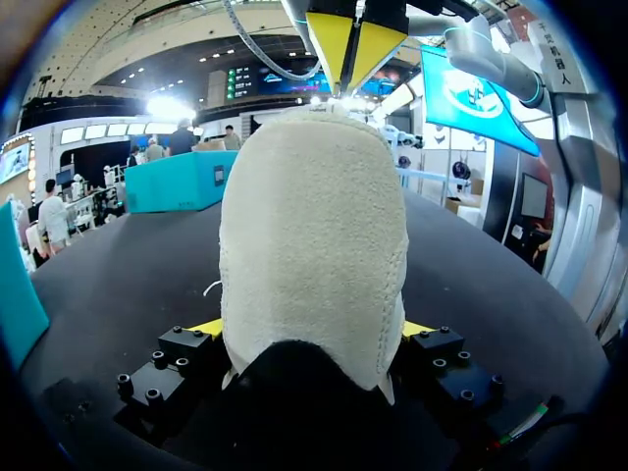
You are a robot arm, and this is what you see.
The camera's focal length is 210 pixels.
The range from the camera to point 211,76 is 163 inches.
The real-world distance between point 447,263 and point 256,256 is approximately 10 inches.
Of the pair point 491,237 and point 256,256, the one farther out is point 491,237.
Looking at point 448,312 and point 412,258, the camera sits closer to point 448,312.
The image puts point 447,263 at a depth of 9 inches.
